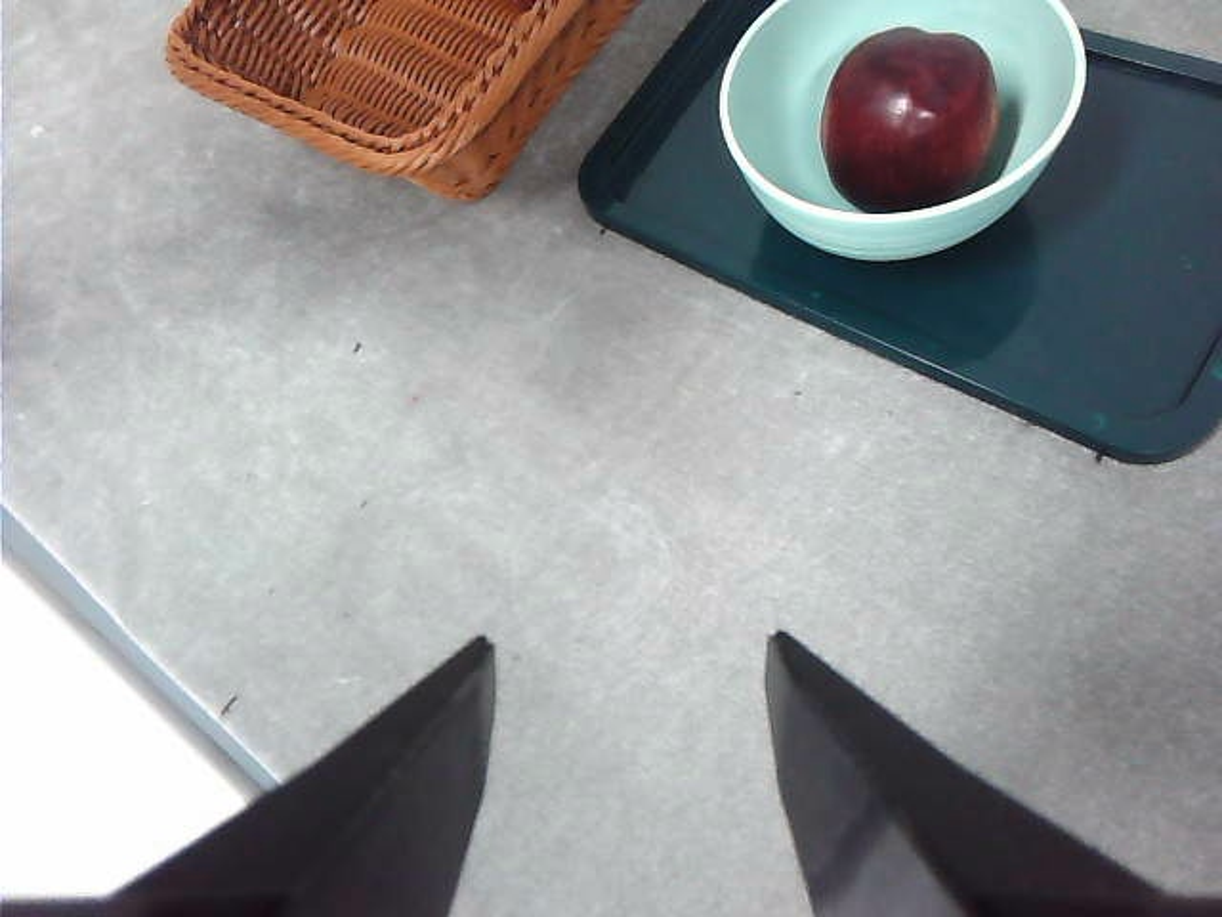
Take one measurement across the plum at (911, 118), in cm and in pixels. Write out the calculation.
Physical size: about 5.8 cm
Edges: (823, 125), (996, 112)
Size in pixels = sqrt((996 - 823)^2 + (125 - 112)^2) = 173 px
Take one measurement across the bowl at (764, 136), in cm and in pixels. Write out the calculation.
Physical size: about 11.0 cm
Edges: (722, 130), (1068, 130)
Size in pixels = 1068 - 722 = 346 px
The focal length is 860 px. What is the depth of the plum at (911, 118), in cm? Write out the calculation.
Depth = focal length * physical size / size in pixels = 860 * 5.8 / 173 = 28.8 cm
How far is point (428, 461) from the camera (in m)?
0.354
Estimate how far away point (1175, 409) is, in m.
0.283
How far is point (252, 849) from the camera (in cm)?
7.3
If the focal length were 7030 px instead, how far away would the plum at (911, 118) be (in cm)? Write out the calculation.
Depth = focal length * physical size / size in pixels = 7030 * 5.8 / 173 = 235.7 cm
